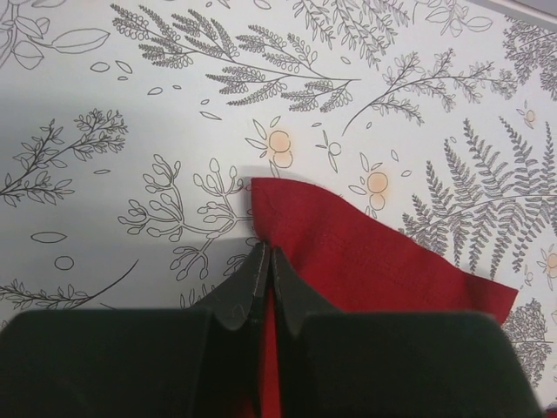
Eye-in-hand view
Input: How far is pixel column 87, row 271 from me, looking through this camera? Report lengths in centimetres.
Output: Roughly 13.3 cm
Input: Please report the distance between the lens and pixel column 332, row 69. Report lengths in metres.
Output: Roughly 0.164 m
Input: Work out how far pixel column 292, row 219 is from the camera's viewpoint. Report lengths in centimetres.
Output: Roughly 15.6 cm
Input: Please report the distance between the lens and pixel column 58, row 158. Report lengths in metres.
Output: Roughly 0.127 m
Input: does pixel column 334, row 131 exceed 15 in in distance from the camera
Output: No
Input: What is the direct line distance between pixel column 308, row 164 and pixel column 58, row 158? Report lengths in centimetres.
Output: Roughly 10.4 cm
